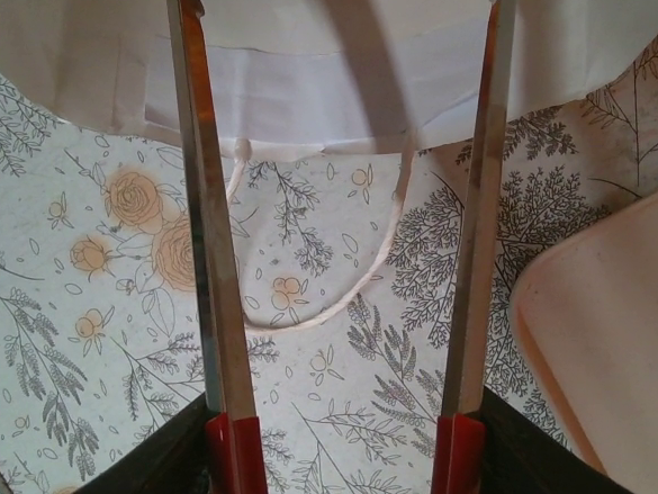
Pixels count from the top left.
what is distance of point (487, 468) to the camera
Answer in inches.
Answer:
Point (487, 468) sits about 2.9 inches away.
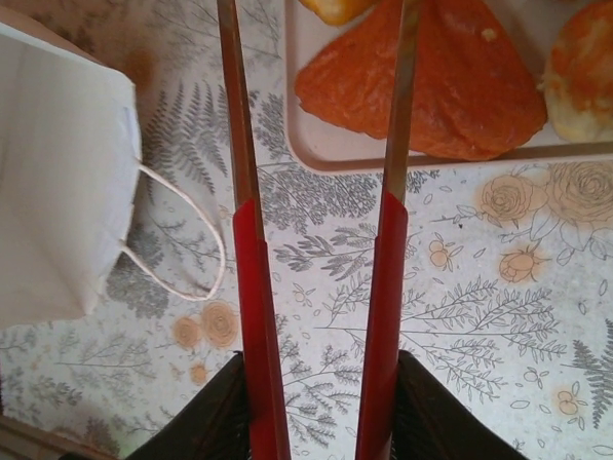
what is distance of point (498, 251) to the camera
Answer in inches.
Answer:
Point (498, 251) sits about 9.1 inches away.
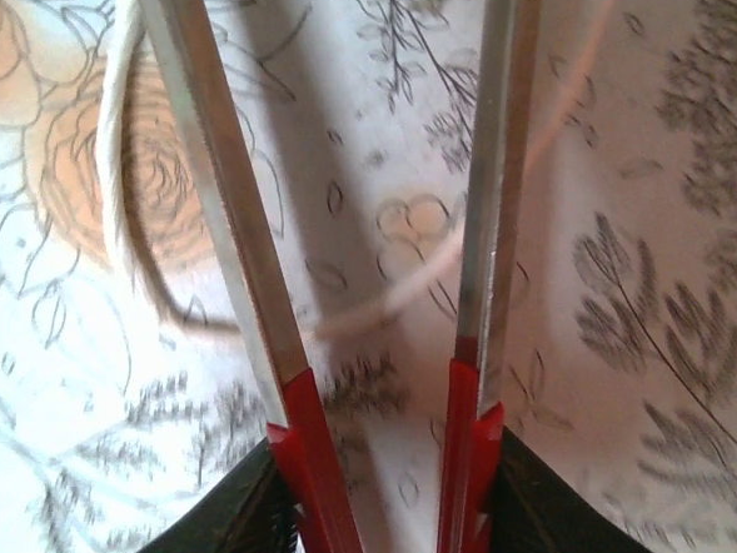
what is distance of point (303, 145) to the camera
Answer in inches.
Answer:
Point (303, 145) sits about 3.5 inches away.
